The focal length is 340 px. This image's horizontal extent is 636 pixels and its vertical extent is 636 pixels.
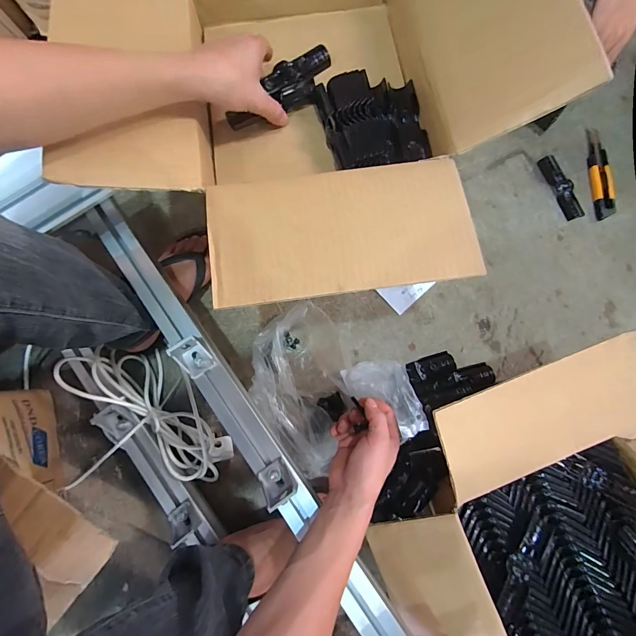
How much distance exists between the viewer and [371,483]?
0.38 m

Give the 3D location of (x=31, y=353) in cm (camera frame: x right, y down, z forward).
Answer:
(-49.2, 6.1, 59.1)

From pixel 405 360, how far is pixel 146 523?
48.9 cm

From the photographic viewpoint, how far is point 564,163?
2.193ft

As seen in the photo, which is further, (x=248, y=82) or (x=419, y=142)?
(x=419, y=142)

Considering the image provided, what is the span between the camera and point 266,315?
2.009ft

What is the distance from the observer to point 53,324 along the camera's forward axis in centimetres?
32.0

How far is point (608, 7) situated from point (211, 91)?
726mm

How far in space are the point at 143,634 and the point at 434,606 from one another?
34.4cm

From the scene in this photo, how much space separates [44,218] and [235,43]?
0.32 metres

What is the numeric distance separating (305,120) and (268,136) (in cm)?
5.8

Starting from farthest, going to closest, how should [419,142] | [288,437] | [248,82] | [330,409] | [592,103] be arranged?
[592,103]
[330,409]
[288,437]
[419,142]
[248,82]

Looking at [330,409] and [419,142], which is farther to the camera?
[330,409]

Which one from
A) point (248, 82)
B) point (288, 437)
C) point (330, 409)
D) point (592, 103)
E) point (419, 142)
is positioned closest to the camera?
point (248, 82)

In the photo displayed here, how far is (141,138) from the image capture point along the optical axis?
35.7 cm

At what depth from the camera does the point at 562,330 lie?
59.2 cm

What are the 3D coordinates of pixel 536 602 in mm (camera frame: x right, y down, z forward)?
(284, 370, 448)

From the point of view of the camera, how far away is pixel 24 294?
277 mm

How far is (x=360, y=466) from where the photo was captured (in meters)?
0.38

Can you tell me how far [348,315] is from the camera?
0.62 metres

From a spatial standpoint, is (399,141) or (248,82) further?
(399,141)

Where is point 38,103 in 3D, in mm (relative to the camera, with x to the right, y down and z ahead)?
(-231, -177, 284)

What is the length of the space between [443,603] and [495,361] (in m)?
0.35
